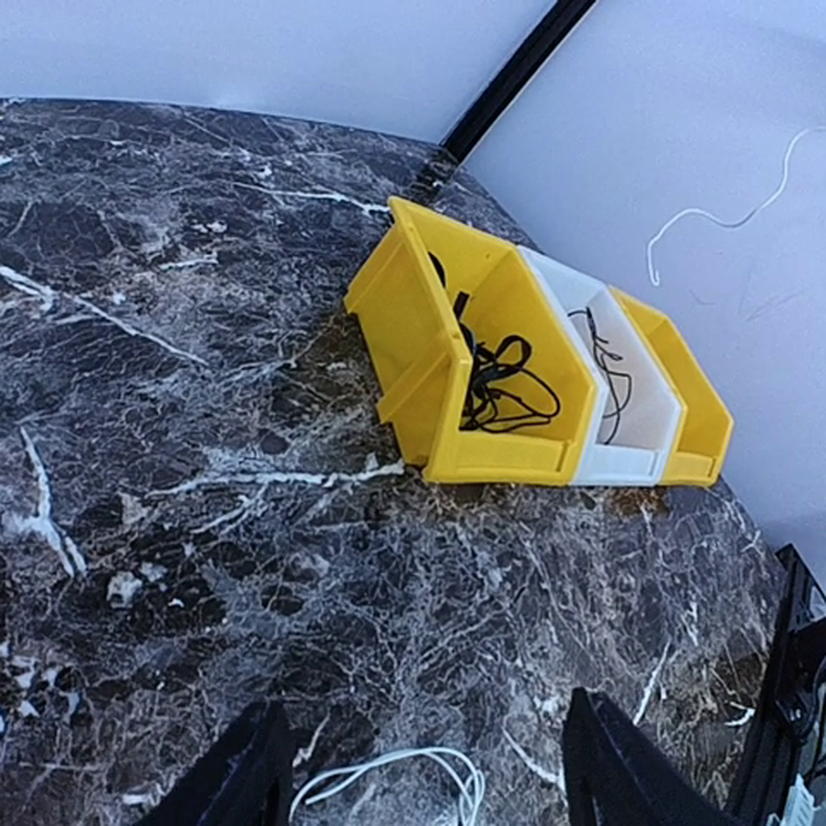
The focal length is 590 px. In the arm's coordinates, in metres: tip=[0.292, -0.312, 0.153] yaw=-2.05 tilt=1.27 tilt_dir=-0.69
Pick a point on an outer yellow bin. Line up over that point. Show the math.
Outer yellow bin: at (398, 296)
Where the gripper would land: (209, 793)
Gap right in the picture ≈ 0.042 m
Gap up in the picture ≈ 0.273 m
Picture right, in the arm's axes = (cos(yaw), sin(yaw)) = (cos(-2.05), sin(-2.05)) = (-0.461, -0.887)
Picture up, in the arm's axes = (-sin(yaw), cos(yaw)) = (0.887, -0.461)
Move = gap right × picture right + gap up × picture up = 0.042 × (-0.461, -0.887) + 0.273 × (0.887, -0.461) = (0.223, -0.163) m
Goal = tip + move = (0.292, -0.312) + (0.223, -0.163) = (0.515, -0.475) m
Length of the move = √(0.223² + (-0.163)²) = 0.276 m
Lined up before the move (within 0.02 m)? 0.276 ≥ 0.02, so no
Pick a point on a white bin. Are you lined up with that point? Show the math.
White bin: at (634, 456)
Where the gripper would land: (209, 793)
Gap right in the picture ≈ 0.252 m
Gap up in the picture ≈ 0.247 m
Picture right, in the arm's axes = (cos(yaw), sin(yaw)) = (cos(-2.05), sin(-2.05)) = (-0.461, -0.887)
Picture up, in the arm's axes = (-sin(yaw), cos(yaw)) = (0.887, -0.461)
Move = gap right × picture right + gap up × picture up = 0.252 × (-0.461, -0.887) + 0.247 × (0.887, -0.461) = (0.103, -0.337) m
Goal = tip + move = (0.292, -0.312) + (0.103, -0.337) = (0.395, -0.649) m
Length of the move = √(0.103² + (-0.337)²) = 0.352 m
Lined up (within 0.02 m)? 0.352 ≥ 0.02, so no
